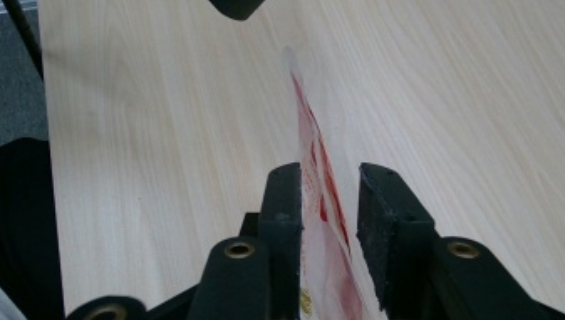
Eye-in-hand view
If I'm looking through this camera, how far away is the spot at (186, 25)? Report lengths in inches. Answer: approximately 15.1 in
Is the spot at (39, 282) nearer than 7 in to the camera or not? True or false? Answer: false
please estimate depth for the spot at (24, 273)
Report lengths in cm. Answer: approximately 35.0 cm
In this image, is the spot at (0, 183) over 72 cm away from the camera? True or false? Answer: false
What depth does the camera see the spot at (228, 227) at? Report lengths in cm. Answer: approximately 30.5 cm
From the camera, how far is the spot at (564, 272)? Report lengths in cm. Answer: approximately 30.2 cm
